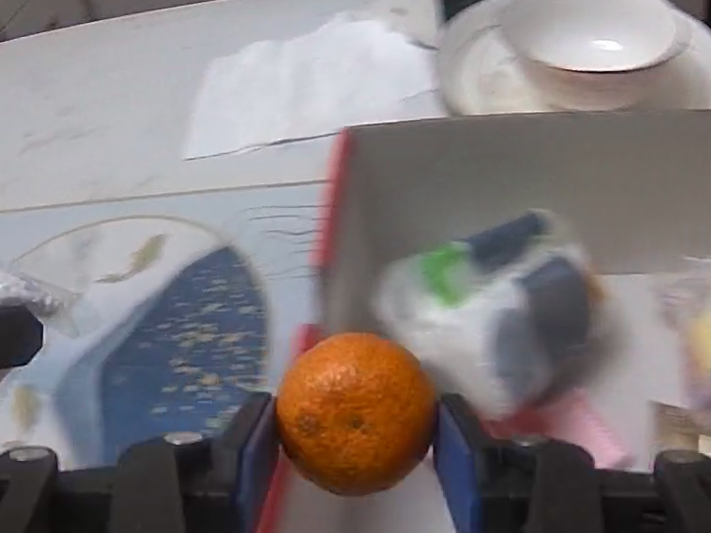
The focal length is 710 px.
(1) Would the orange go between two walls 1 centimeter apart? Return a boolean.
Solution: false
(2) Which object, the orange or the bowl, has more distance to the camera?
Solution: Between the orange and the bowl, the more distant from the lens is the bowl.
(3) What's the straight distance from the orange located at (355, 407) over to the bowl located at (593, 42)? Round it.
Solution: A straight line from the orange located at (355, 407) to the bowl located at (593, 42) would be 37 centimeters long.
